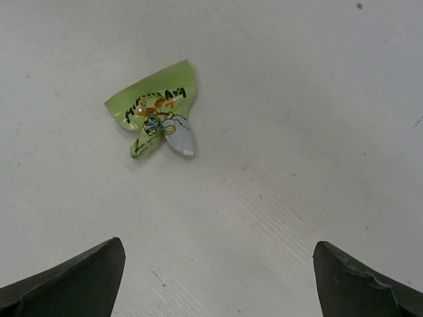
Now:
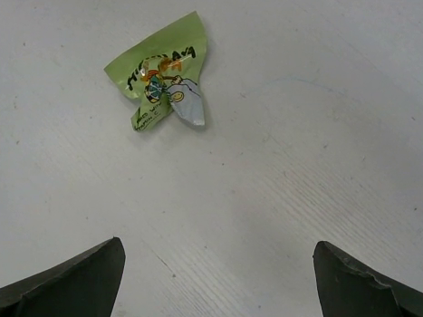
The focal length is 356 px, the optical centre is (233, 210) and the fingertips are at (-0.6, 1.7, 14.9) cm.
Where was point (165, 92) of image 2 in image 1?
[160, 126]
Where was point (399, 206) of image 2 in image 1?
[354, 225]
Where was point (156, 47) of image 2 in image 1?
[150, 86]
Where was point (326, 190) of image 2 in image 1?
[295, 211]
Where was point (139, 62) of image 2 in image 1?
[135, 99]
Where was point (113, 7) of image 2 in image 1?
[112, 49]
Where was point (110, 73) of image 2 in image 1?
[110, 107]
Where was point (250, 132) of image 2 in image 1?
[231, 161]
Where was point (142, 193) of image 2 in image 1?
[136, 212]
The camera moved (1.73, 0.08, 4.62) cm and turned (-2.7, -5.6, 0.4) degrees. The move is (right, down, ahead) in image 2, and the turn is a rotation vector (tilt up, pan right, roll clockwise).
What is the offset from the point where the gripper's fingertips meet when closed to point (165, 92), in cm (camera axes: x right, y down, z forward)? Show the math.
Match in image 1: (160, 126)
Lens distortion: small
Corrected for the turn = (160, 126) rotated by (2.7, 5.6, -0.4) degrees = (194, 110)
Disparity in x = 194 − 165 = 29 px
Pixels from centre = 194 − 233 = -39 px
Depth = (focal length × move right − pixels from centre × move ahead) / disparity = (356 × 1.73 − (-39) × 4.62) / 29 = (615.88 − (-180.18)) / 29 = 796.06 / 29 = 27.5 cm
Right of the camera = (x − centre x) × depth / focal length = (165 − 233) × 27.5 / 356 = -5.3 cm
Down from the camera = (y − centre y) × depth / focal length = (92 − 210) × 27.5 / 356 = -9.1 cm
Offset = (right, down, depth) − fingertips = (-5.3, -9.1, 27.5) − (-0.6, 1.7, 14.9) = (-4.7, -10.8, 12.6) cm
Between the fingers? no
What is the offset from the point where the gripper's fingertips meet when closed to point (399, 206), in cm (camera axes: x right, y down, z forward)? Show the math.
Match in image 1: (354, 225)
Lens distortion: small
Corrected for the turn = (354, 225) rotated by (2.7, 5.6, -0.4) degrees = (394, 207)
Disparity in x = 394 − 399 = -5 px, too small to triangulate
Estimated depth ≈ 26.5 cm
Right of the camera ≈ 12.5 cm
Down from the camera ≈ -0.2 cm
Offset = (right, down, depth) − fingertips = (12.5, -0.2, 26.5) − (-0.6, 1.7, 14.9) = (13.1, -1.9, 11.6) cm
Between the fingers? no
